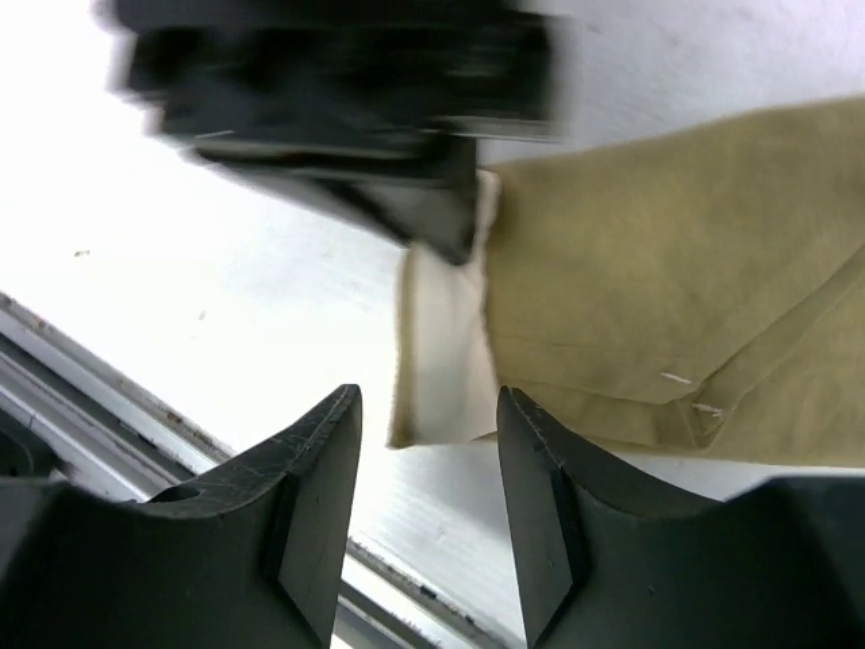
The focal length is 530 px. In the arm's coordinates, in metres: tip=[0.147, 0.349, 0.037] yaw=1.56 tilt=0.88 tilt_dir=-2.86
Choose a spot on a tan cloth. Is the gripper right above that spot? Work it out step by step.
Tan cloth: at (677, 276)
Spot straight below the gripper: (419, 389)
Offset right in the picture ≈ 0.070 m
Offset up in the picture ≈ 0.033 m
Picture right, in the arm's axes = (cos(yaw), sin(yaw)) = (cos(1.56), sin(1.56)) = (0.011, 1.000)
Picture up, in the arm's axes = (-sin(yaw), cos(yaw)) = (-1.000, 0.011)
Move = offset right * picture right + offset up * picture up = 0.070 * (0.011, 1.000) + 0.033 * (-1.000, 0.011) = (-0.032, 0.070) m
Target = tip + move = (0.147, 0.349) + (-0.032, 0.070) = (0.115, 0.419) m
Distance to move = sqrt((-0.032)^2 + 0.070^2) = 0.077 m
Lined up (within 0.02 m)? 0.077 >= 0.02, so no
